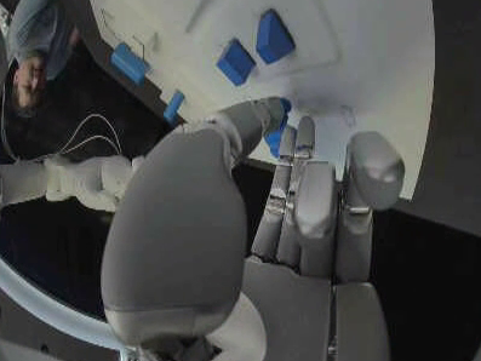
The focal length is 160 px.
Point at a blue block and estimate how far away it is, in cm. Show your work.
Position in the image: (274, 41)
Edges: (260, 21), (282, 56)
Apparent span = √((282 - 260)² + (56 - 21)²) = 41 px
Actual span ≈ 2.0 cm
Distance from the camera = focal length · actual span / apparent span = 160 · 2.0 / 41 = 7.8 cm
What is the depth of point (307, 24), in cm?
6.8
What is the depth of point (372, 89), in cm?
7.7
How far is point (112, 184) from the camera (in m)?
0.309
